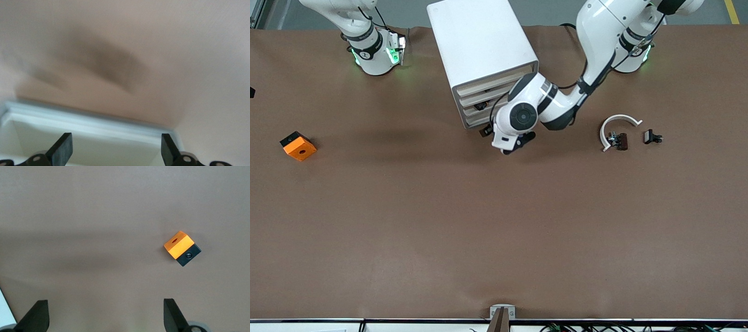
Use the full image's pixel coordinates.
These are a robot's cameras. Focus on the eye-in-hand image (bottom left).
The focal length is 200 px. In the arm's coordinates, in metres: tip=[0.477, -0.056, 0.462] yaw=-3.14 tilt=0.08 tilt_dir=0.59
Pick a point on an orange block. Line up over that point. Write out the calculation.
Orange block: at (179, 244)
Where the gripper would land: (124, 225)
Gap right in the picture ≈ 0.159 m
Gap up in the picture ≈ -0.043 m
Picture right, in the arm's axes = (cos(yaw), sin(yaw)) = (cos(-3.14), sin(-3.14)) = (-1.000, -0.002)
Picture up, in the arm's axes = (-sin(yaw), cos(yaw)) = (0.002, -1.000)
Move = gap right · picture right + gap up · picture up = 0.159 · (-1.000, -0.002) + (-0.043) · (0.002, -1.000) = (-0.159, 0.043) m
Target = tip + move = (0.477, -0.056) + (-0.159, 0.043) = (0.318, -0.013) m
Length of the move = √((-0.159)² + 0.043²) = 0.165 m
Already lined up (within 0.02 m)? 0.165 ≥ 0.02, so no
